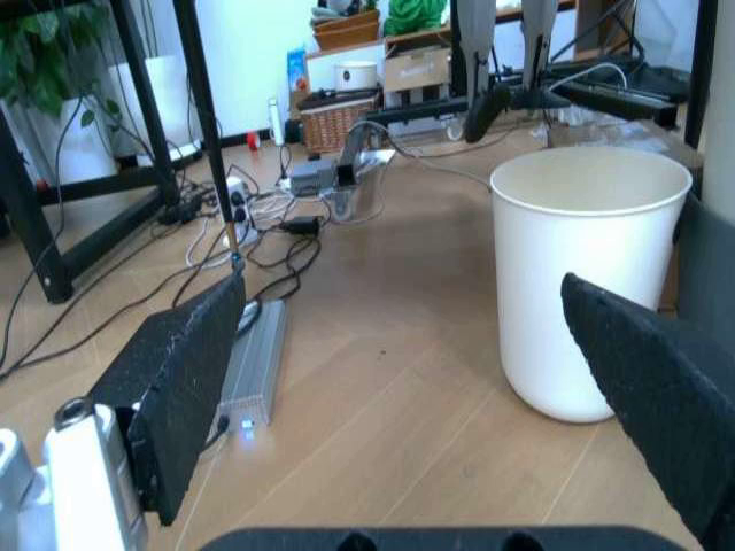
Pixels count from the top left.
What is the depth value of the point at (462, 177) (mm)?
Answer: Estimated at 1397mm.
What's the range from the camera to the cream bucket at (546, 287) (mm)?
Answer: About 446mm from the camera.
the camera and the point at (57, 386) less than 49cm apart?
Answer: nope
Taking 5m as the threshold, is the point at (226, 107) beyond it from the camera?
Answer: nope
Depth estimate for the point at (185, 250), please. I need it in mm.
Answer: I'd say 1271mm.
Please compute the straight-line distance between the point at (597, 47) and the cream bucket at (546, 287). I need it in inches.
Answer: approx 86.6in
